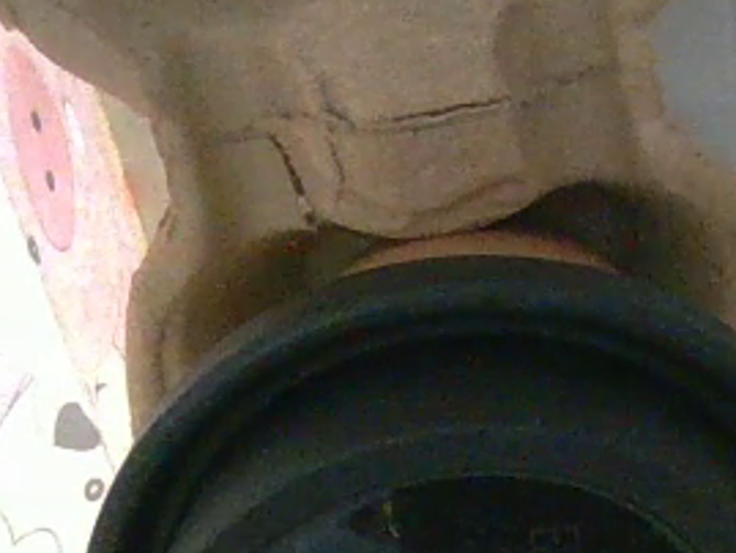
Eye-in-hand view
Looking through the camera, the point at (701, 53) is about 17 centimetres away.
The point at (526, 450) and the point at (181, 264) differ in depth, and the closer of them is the point at (526, 450).
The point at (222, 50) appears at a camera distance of 14 centimetres.
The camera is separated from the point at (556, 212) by 15 centimetres.
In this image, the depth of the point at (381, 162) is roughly 14 centimetres.
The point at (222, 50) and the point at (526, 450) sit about 7 centimetres from each other.
